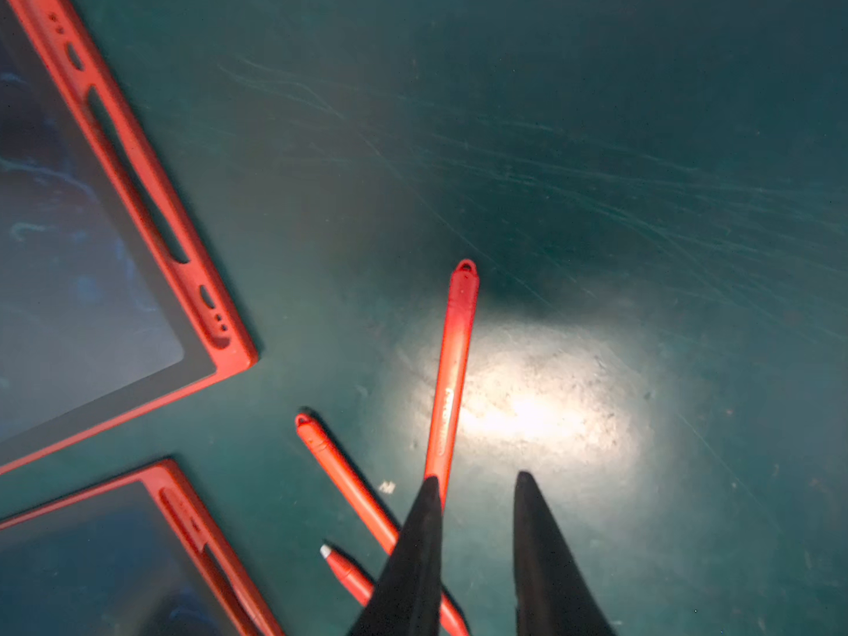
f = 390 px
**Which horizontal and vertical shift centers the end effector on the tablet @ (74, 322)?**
0.154 metres left, then 0.006 metres up

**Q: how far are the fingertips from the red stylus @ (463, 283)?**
0.059 metres

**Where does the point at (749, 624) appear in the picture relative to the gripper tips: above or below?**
below

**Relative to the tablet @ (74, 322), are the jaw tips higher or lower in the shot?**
lower

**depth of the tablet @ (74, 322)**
0.151 metres

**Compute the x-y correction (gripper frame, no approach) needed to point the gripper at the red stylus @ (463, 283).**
0.003 metres left, then 0.031 metres up

